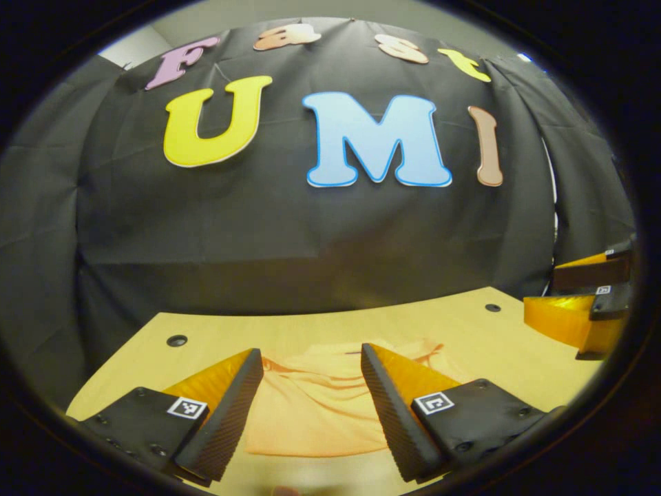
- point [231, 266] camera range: 53.3 cm
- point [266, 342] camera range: 44.3 cm
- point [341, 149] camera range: 51.6 cm
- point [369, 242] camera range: 57.0 cm
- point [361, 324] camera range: 52.7 cm
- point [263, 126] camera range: 50.0 cm
